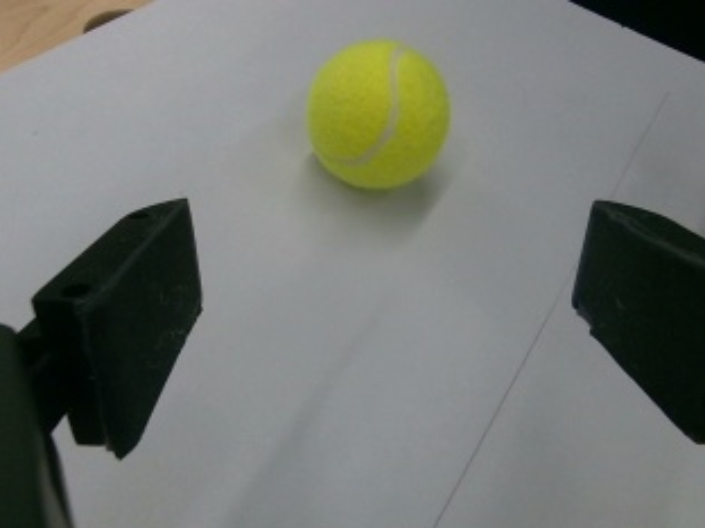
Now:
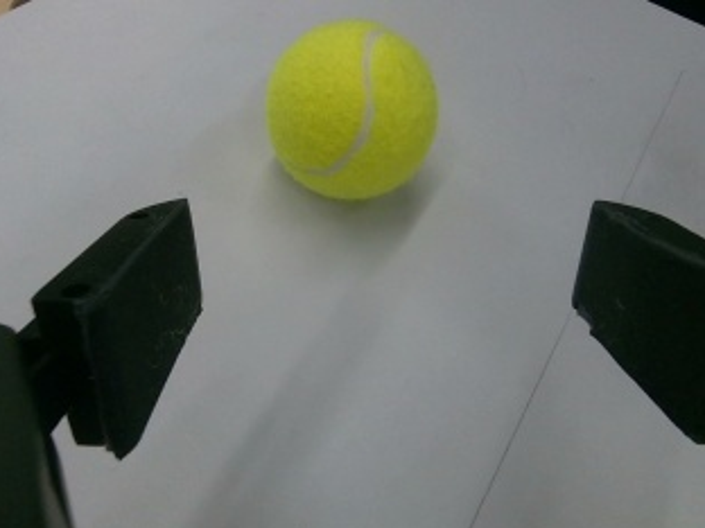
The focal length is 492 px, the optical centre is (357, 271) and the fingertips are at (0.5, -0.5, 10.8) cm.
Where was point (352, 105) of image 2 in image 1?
[381, 106]
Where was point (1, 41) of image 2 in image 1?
[67, 61]
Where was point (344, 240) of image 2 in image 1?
[366, 227]
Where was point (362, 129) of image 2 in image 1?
[388, 126]
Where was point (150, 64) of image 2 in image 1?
[202, 77]
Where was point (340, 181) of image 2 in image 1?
[367, 170]
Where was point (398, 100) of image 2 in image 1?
[418, 103]
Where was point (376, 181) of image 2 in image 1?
[397, 171]
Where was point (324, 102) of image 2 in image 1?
[358, 103]
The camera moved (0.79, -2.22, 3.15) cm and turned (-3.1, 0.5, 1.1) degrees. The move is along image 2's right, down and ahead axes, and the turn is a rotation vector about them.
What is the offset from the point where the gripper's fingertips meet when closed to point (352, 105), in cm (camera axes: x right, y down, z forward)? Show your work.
Match in image 1: (381, 106)
Lens distortion: small
Without the rotation = (381, 106) rotated by (3.1, -0.5, -1.1) degrees = (374, 75)
Shift in y = 75 - 105 = -30 px
Pixels from centre = 75 - 271 = -196 px
Depth = (focal length * move down - pixels from centre * move ahead) / shift = (492 * (-2.22) - (-196) * 3.15) / (-30) = (-1092.24 - (-617.4)) / (-30) = -474.84 / (-30) = 15.8 cm
Right of the camera = (x - centre x) * depth / focal length = (352 - 357) * 15.8 / 492 = -0.2 cm
Down from the camera = (y - centre y) * depth / focal length = (105 - 271) * 15.8 / 492 = -5.3 cm
Offset = (right, down, depth) - fingertips = (-0.2, -5.3, 15.8) - (0.5, -0.5, 10.8) = (-0.7, -4.8, 5.0) cm
Between the fingers? no
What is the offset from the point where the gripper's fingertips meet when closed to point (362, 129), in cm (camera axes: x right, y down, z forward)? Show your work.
Match in image 1: (388, 126)
Lens distortion: small
Without the rotation = (388, 126) rotated by (3.1, -0.5, -1.1) degrees = (381, 96)
Shift in y = 96 - 129 = -33 px
Pixels from centre = 96 - 271 = -175 px
Depth = (focal length * move down - pixels from centre * move ahead) / shift = (492 * (-2.22) - (-175) * 3.15) / (-33) = (-1092.24 - (-551.25)) / (-33) = -540.99 / (-33) = 16.4 cm
Right of the camera = (x - centre x) * depth / focal length = (362 - 357) * 16.4 / 492 = 0.2 cm
Down from the camera = (y - centre y) * depth / focal length = (129 - 271) * 16.4 / 492 = -4.7 cm
Offset = (right, down, depth) - fingertips = (0.2, -4.7, 16.4) - (0.5, -0.5, 10.8) = (-0.3, -4.2, 5.6) cm
Between the fingers? no
